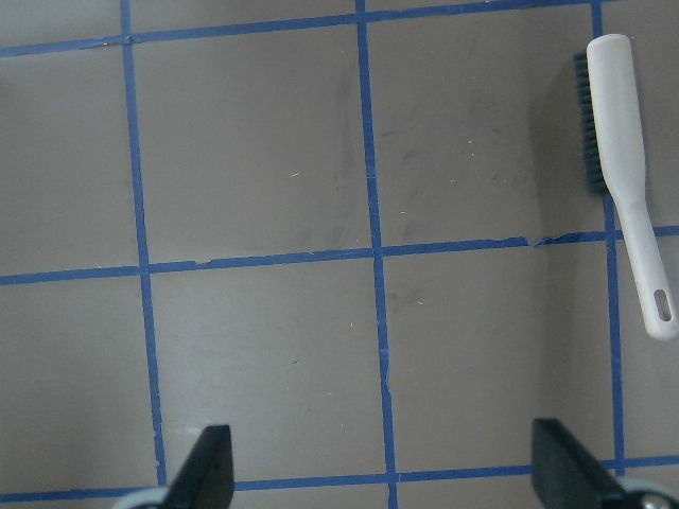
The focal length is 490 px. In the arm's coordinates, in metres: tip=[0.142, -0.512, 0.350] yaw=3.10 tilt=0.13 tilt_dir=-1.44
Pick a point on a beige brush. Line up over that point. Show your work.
Beige brush: pixel (622, 160)
Going straight down, the gripper lands at: (364, 319)
Error right in the image ≈ 0.235 m
Error up in the image ≈ 0.144 m
Image right, in the arm's axes = (cos(yaw), sin(yaw)) = (cos(3.10), sin(3.10)) = (-0.999, 0.042)
Image up, in the arm's axes = (-sin(yaw), cos(yaw)) = (-0.042, -0.999)
Move = error right × image right + error up × image up = 0.235 × (-0.999, 0.042) + 0.144 × (-0.042, -0.999) = (-0.241, -0.134) m
Target = tip + move = (0.142, -0.512) + (-0.241, -0.134) = (-0.099, -0.646) m
Length of the move = √((-0.241)² + (-0.134)²) = 0.276 m
Already lined up (within 0.02 m)? 0.276 ≥ 0.02, so no
